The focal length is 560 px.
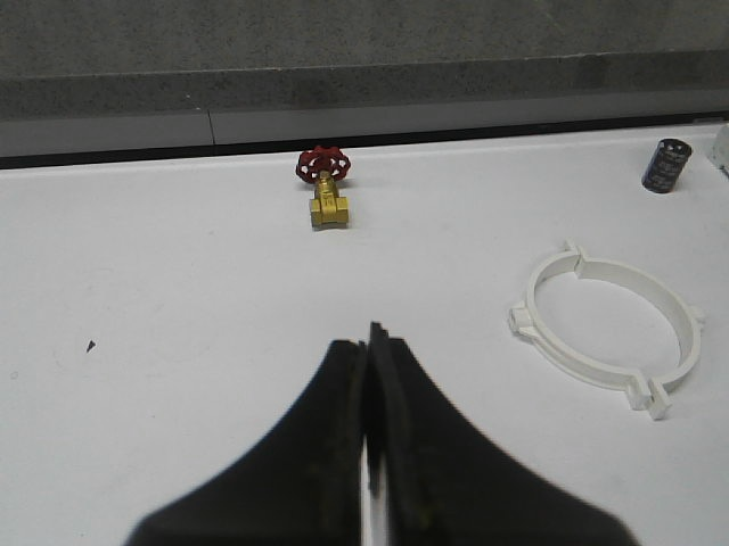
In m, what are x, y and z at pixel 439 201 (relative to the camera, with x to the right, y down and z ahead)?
(0.071, -0.045, 0.540)

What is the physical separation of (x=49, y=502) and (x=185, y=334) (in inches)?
5.25

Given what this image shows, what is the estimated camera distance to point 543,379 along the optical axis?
0.403m

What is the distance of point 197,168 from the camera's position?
0.566 m

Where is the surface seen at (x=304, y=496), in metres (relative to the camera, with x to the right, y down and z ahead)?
(-0.007, 0.028, 0.064)

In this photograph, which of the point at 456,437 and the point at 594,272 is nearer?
the point at 456,437

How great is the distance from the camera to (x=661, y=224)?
521 mm

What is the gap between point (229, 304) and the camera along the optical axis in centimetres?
44.5

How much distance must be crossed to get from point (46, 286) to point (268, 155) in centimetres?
24.1

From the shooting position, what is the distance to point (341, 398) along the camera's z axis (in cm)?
9.5

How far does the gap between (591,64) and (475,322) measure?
0.315m

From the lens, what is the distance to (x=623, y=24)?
0.572 metres

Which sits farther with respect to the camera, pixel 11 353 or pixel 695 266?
pixel 695 266

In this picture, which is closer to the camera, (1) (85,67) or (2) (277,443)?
(2) (277,443)

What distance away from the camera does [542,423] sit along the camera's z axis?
0.378 metres

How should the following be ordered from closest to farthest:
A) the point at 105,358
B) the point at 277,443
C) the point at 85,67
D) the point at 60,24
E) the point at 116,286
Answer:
the point at 277,443 < the point at 105,358 < the point at 116,286 < the point at 85,67 < the point at 60,24

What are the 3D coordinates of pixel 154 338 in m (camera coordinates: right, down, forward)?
(-0.158, 0.068, 0.420)

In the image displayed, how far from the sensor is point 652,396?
38.8cm

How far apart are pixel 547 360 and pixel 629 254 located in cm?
14.9

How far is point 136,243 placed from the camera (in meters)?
0.489

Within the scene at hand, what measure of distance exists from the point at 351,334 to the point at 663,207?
333 mm

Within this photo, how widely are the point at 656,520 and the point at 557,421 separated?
77mm

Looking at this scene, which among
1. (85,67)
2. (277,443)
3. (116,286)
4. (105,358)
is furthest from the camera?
(85,67)
